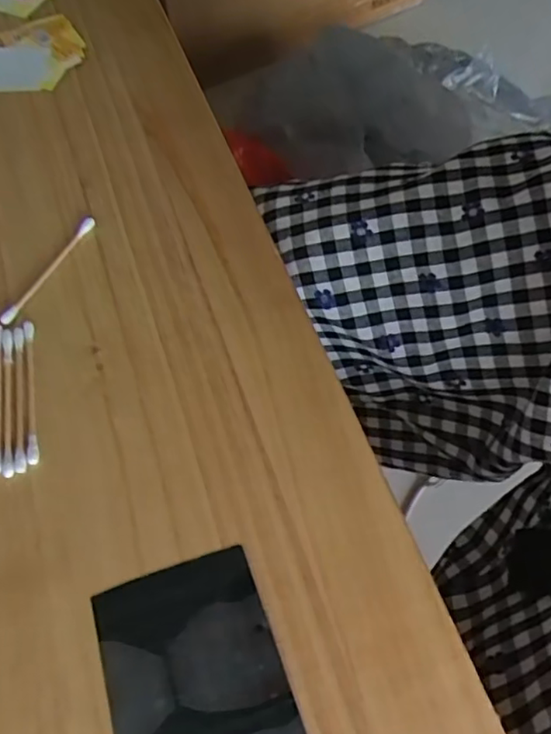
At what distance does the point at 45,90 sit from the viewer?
374 mm

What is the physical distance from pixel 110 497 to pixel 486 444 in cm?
21.3

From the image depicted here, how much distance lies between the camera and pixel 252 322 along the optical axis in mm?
287

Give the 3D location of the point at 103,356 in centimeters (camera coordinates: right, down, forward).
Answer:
(-7.9, -0.5, 27.6)

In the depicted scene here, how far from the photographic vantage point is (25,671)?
211 mm

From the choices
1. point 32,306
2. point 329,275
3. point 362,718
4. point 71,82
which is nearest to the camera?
point 362,718

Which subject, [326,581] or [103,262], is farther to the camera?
[103,262]

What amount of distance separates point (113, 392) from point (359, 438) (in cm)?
11.1

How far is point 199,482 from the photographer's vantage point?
0.246m

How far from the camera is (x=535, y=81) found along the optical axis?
57.23 inches

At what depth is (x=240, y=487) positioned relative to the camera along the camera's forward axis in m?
0.245

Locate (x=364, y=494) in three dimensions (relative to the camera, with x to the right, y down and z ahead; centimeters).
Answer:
(3.7, 5.2, 24.3)

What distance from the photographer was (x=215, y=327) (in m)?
0.284

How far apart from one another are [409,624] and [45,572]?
0.457 feet

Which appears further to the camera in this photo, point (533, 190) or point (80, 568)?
point (533, 190)

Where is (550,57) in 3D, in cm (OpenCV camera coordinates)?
(65.6, -73.8, 143.7)

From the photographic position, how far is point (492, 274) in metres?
0.297

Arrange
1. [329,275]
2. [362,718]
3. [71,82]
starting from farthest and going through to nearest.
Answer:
[71,82] → [329,275] → [362,718]

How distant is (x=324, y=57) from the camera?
0.752 m

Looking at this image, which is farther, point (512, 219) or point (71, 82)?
point (71, 82)

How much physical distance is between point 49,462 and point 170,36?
0.303 metres

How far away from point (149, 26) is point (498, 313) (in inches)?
11.76

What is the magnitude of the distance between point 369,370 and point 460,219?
0.340ft
